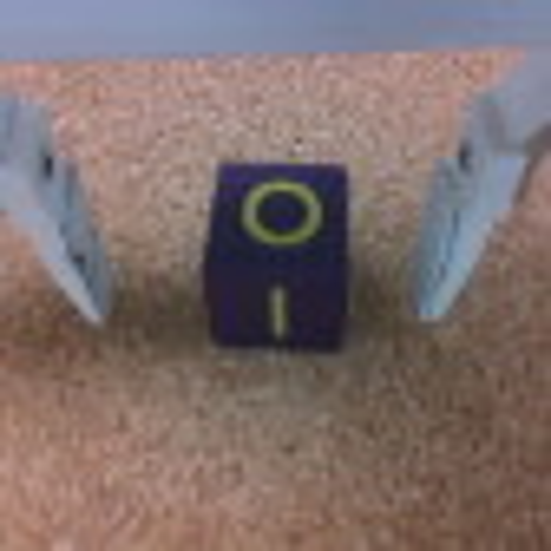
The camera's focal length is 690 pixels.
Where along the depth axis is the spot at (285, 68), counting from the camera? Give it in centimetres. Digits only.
27
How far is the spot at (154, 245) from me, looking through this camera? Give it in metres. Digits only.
0.21
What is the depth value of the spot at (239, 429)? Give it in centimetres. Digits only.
17
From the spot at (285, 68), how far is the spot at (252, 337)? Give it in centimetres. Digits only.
13
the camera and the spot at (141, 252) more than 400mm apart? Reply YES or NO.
NO
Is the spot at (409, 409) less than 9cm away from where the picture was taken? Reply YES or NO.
NO
